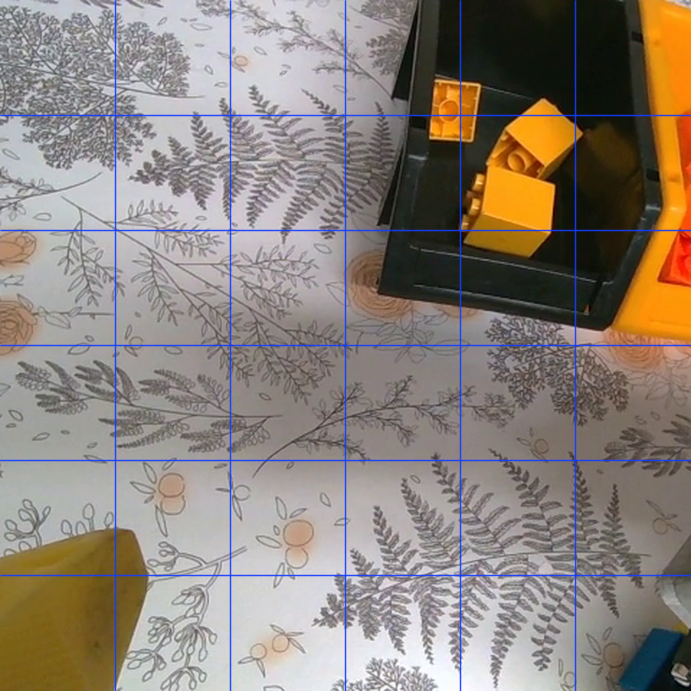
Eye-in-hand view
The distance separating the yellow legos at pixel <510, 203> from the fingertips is nine inches.
